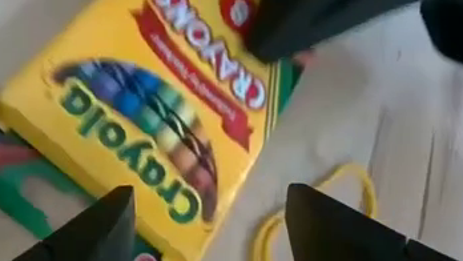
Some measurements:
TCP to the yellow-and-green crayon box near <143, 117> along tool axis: 0.8 inches.
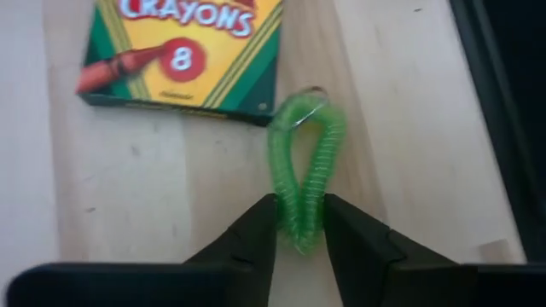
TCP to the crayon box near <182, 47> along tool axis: 0.4 inches.
